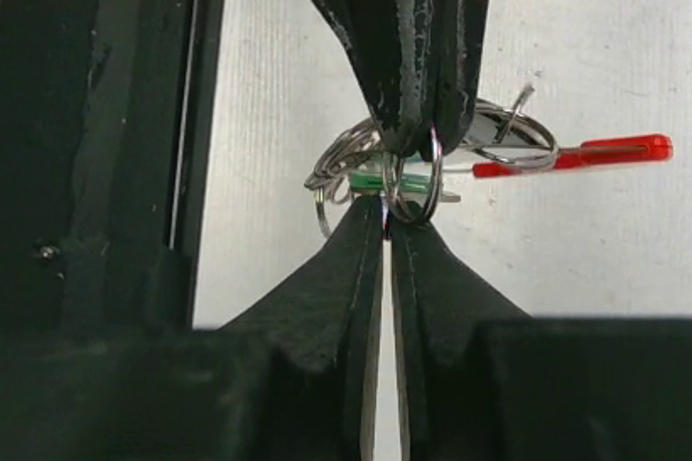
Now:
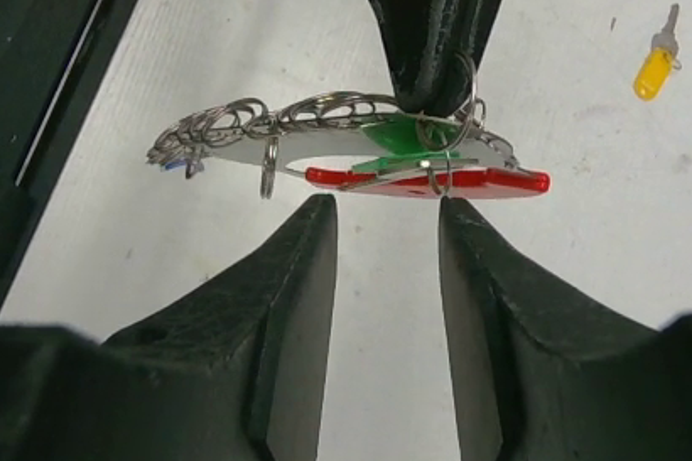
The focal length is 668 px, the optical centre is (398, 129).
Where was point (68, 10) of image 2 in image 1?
[164, 78]
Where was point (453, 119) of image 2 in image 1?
moved
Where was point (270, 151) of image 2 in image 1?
moved
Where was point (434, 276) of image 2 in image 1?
[586, 228]
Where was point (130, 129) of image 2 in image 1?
[249, 168]
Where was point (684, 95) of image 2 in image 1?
out of view
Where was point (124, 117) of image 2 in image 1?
[240, 159]
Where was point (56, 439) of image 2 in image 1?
on the gripper
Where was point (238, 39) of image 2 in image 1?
[321, 52]
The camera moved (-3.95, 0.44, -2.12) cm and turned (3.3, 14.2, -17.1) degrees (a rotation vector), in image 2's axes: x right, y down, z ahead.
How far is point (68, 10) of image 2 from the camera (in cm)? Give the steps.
Match in image 1: (164, 78)
Lens distortion: small
With the camera's turn undone = (164, 78) rotated by (-3.3, -14.2, 17.1) degrees = (-15, 11)
Disparity in x = -15 - 68 = -83 px
Pixels from centre = -15 - 398 = -413 px
Depth = (focal length × move right - pixels from centre × move ahead) / disparity = (668 × (-3.95) - (-413) × (-2.12)) / (-83) = (-2638.6 - 875.56) / (-83) = -3514.16 / (-83) = 42.3 cm
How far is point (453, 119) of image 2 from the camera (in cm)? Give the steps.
Match in image 1: it moved, so can't triangulate
Depth ≈ 16.9 cm
